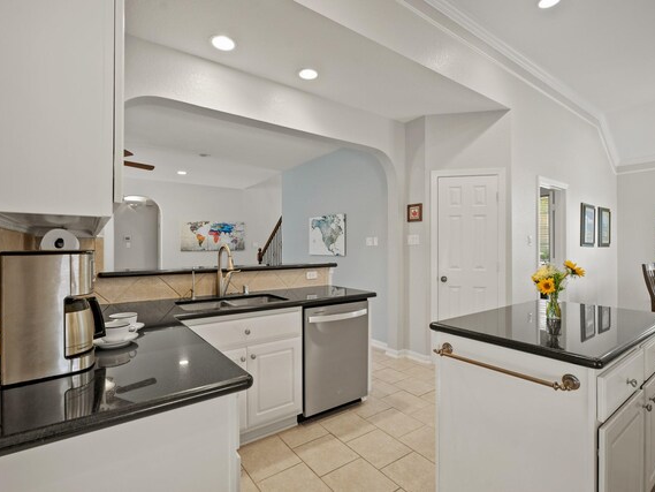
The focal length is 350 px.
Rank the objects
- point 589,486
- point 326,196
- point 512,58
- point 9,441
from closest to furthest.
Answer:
point 9,441 → point 589,486 → point 512,58 → point 326,196

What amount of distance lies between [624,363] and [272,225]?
7232 millimetres

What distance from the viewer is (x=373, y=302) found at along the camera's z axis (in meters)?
4.59

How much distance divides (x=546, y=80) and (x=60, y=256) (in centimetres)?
477

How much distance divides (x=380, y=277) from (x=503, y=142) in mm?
2039

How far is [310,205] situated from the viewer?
225 inches

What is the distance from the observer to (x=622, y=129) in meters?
5.29

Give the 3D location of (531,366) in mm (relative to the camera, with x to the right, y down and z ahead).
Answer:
(773, 459, 1331)

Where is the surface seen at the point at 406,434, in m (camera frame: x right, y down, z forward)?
(0.54, 1.27, 2.35)

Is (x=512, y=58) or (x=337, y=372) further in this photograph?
(x=512, y=58)

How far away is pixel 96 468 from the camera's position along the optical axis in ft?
2.63

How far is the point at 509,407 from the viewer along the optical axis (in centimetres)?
138

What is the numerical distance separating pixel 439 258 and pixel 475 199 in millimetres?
720

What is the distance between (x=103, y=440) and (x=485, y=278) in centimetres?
357

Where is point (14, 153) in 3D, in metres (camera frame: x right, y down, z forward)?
(-0.69, -0.20, 0.76)

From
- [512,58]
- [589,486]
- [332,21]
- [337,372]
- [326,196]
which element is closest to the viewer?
[589,486]

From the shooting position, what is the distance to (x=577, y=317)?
1.79m

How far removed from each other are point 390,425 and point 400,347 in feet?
5.30

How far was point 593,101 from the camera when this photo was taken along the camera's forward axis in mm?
4656

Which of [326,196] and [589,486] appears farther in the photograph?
[326,196]

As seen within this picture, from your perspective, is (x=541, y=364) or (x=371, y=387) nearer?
(x=541, y=364)

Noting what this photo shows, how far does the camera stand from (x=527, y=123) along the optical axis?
3.79m

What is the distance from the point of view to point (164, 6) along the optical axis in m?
2.02
